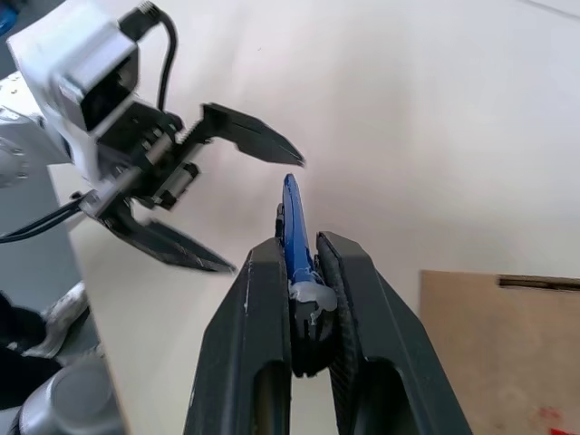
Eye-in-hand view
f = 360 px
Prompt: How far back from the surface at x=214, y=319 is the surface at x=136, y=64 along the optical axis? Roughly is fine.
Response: 0.10 metres.

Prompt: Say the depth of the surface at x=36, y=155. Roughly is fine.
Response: 0.23 metres.

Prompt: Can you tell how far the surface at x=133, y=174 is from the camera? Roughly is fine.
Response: 0.19 metres.

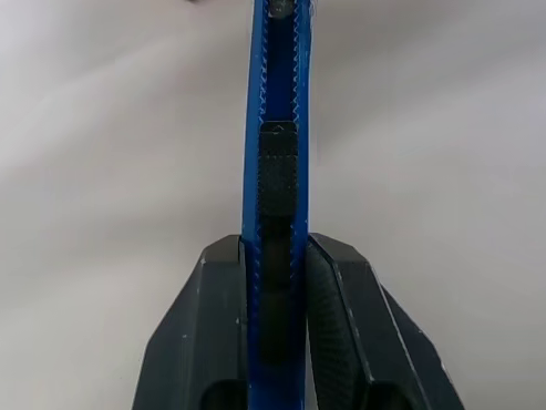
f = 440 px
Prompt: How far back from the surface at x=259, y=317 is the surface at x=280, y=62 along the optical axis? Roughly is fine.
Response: 0.02 metres.

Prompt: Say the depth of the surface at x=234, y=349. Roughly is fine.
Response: 0.06 metres.

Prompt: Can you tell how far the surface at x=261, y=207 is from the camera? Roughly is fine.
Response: 0.09 metres.

